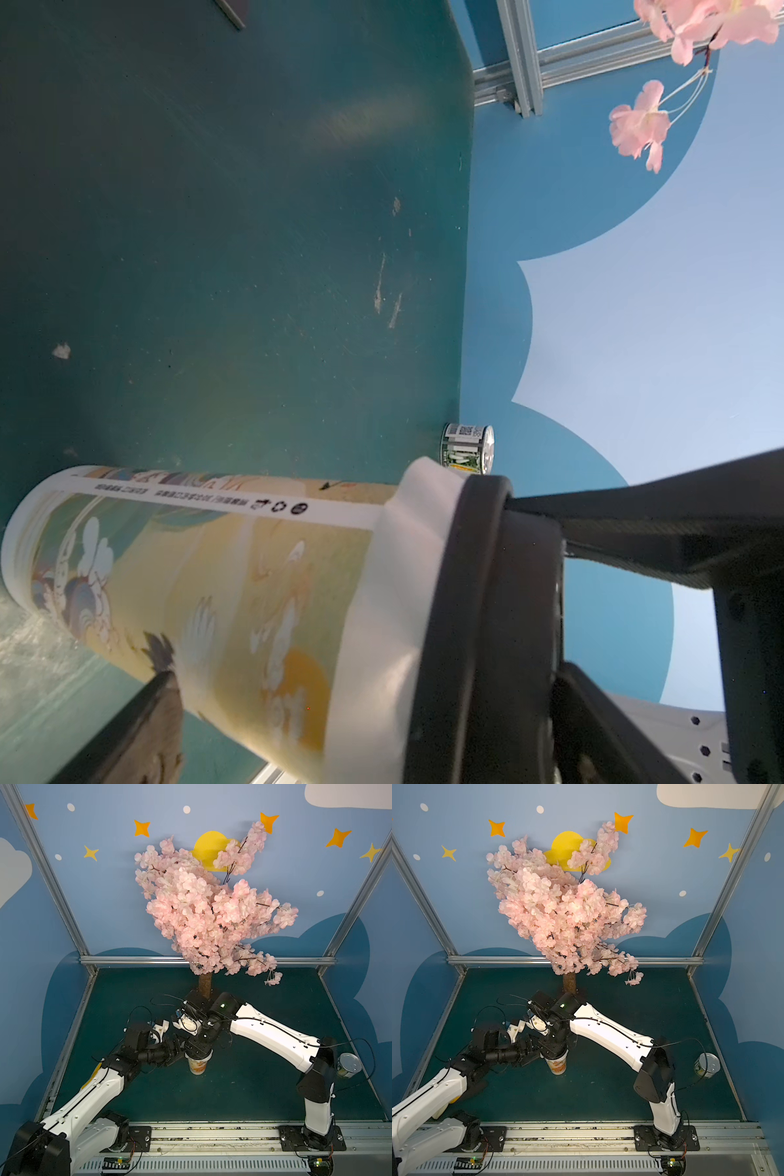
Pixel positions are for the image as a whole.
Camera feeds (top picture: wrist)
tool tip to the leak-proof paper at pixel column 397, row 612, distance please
It measures 0.021 m.

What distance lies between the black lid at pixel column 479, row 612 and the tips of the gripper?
Approximately 0.030 m.

